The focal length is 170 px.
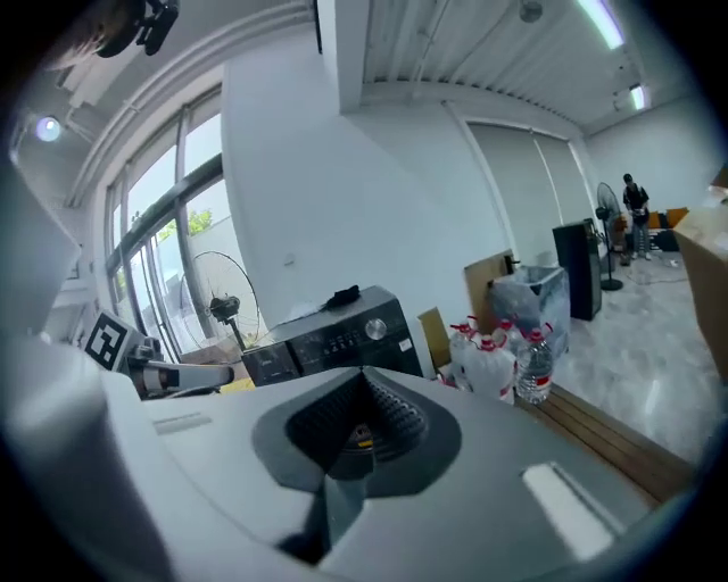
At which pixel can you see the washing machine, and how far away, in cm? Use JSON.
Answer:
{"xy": [342, 335], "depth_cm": 53.1}

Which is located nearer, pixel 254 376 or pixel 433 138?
pixel 254 376

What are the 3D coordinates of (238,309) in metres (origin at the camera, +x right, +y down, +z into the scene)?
(-0.930, 0.185, 1.097)

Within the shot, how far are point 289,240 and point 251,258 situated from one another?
1.159 feet

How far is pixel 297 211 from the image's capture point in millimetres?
1239

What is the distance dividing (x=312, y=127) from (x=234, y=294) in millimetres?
1539

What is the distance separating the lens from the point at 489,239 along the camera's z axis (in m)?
1.369

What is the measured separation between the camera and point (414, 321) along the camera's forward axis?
4.055 ft

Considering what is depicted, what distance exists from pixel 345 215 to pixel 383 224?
307 mm

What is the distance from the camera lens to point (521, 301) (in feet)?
3.321

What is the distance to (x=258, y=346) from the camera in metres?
0.537

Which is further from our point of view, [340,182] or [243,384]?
[340,182]

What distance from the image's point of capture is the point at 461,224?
4.387 ft

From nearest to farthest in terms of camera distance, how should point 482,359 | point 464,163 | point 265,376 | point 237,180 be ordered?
1. point 265,376
2. point 482,359
3. point 237,180
4. point 464,163

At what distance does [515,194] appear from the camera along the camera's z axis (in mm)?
1522

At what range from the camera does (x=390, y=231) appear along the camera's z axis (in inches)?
51.21

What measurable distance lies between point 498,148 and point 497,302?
1.941m

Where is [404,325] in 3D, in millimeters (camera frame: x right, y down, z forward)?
(132, 136, 555)
